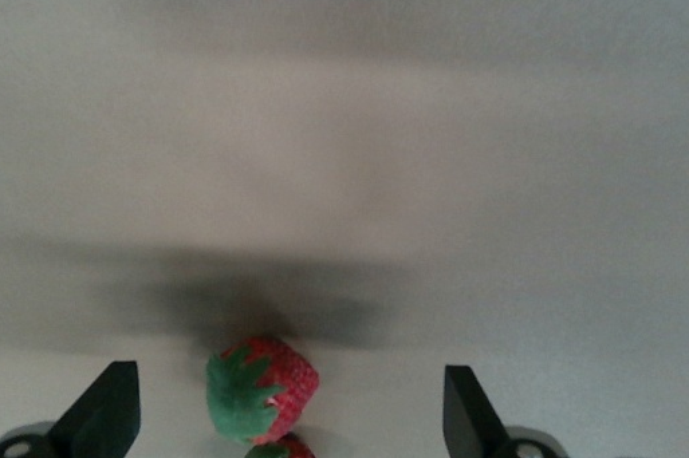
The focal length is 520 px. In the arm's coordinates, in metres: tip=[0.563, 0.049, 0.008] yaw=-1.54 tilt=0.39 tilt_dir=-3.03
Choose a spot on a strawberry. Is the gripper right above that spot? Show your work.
Strawberry: pixel (263, 383)
Spot straight below the gripper: (296, 374)
Offset right in the picture ≈ -0.010 m
Offset up in the picture ≈ 0.004 m
Picture right, in the arm's axes = (cos(yaw), sin(yaw)) = (cos(-1.54), sin(-1.54)) = (0.031, -1.000)
Picture up, in the arm's axes = (-sin(yaw), cos(yaw)) = (1.000, 0.031)
Move = offset right * picture right + offset up * picture up = -0.010 * (0.031, -1.000) + 0.004 * (1.000, 0.031) = (0.004, 0.010) m
New position = tip + move = (0.563, 0.049) + (0.004, 0.010) = (0.567, 0.059) m
Length of the move = sqrt(0.004^2 + 0.010^2) = 0.011 m
Lined up (within 0.02 m)? 0.011 < 0.02, so yes
